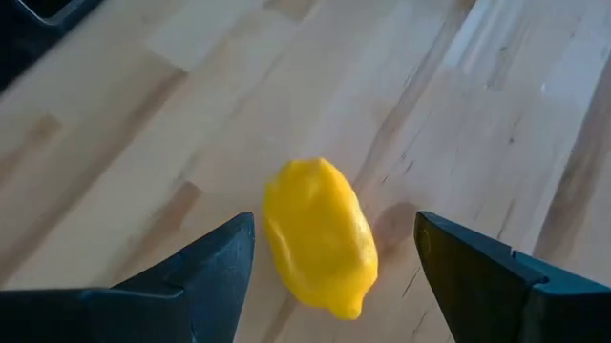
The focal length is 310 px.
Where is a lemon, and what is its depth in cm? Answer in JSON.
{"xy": [319, 236], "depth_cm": 11.7}
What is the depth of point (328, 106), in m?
0.187
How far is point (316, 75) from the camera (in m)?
0.195
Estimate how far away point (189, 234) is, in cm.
16.4
